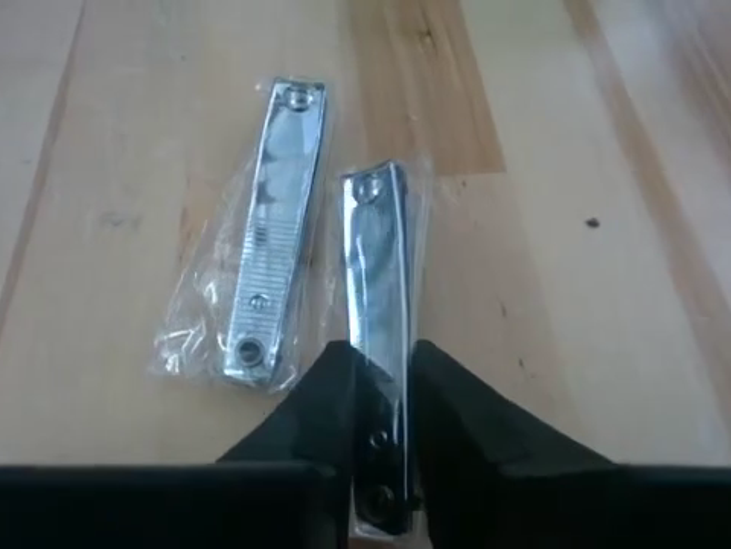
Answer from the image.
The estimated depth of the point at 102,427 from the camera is 0.105 m.
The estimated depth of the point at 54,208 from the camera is 0.131 m.
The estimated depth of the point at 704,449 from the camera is 0.107 m.
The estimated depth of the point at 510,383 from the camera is 0.113 m.
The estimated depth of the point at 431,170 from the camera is 0.139 m.
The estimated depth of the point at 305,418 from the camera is 0.069 m.
